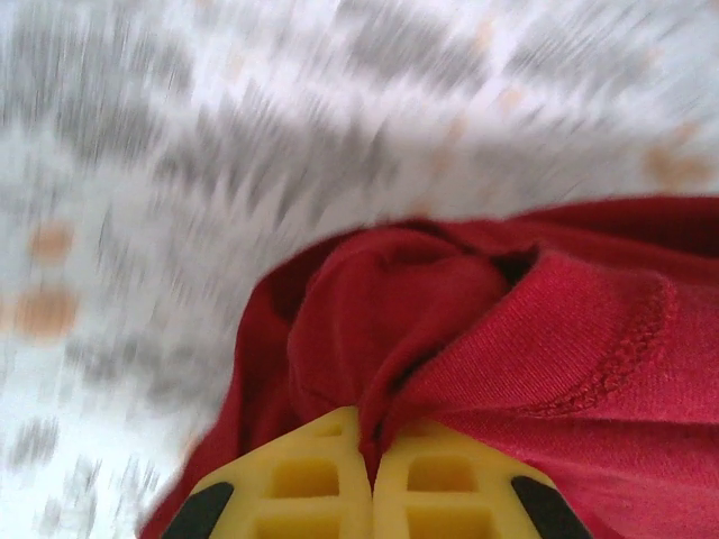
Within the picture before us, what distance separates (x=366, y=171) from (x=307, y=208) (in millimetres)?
51

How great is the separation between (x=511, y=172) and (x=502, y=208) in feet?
0.108

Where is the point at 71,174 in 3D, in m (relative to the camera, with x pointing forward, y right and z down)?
(0.251, -0.169, -0.055)

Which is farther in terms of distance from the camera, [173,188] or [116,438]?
[173,188]

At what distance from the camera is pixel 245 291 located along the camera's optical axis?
259 mm

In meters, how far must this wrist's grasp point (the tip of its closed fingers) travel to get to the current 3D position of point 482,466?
0.030

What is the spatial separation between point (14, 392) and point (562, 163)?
389mm

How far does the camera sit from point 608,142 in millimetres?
370

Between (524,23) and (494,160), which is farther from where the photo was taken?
(524,23)

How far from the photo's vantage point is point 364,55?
1.075 ft

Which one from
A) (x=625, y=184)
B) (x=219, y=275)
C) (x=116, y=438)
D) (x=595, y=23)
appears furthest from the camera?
(x=595, y=23)

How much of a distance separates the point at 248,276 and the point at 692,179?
1.284ft

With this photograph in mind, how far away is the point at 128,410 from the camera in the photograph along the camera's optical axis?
0.227 m

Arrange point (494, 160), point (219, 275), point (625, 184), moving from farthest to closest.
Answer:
point (625, 184)
point (494, 160)
point (219, 275)

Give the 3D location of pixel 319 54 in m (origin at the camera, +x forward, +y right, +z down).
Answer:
(0.318, -0.032, -0.158)

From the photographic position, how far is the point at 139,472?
0.723ft

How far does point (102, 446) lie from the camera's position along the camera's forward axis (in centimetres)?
22.0

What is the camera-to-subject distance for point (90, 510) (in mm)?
211

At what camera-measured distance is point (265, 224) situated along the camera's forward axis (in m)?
0.273

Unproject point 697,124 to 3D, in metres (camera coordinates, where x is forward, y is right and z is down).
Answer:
(0.407, 0.313, -0.137)

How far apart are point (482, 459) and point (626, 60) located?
1.524 ft

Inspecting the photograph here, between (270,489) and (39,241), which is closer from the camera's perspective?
(270,489)

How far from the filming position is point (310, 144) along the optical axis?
0.296m

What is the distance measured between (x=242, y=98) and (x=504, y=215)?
0.663 feet

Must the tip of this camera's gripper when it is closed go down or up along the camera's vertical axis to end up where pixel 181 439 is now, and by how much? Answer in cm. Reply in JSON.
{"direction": "down", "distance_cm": 5.5}

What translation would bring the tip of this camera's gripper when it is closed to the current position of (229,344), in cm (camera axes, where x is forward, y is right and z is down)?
(15.5, -7.8, 0.8)

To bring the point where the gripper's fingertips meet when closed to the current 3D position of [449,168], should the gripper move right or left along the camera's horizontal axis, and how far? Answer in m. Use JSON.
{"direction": "right", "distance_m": 0.062}
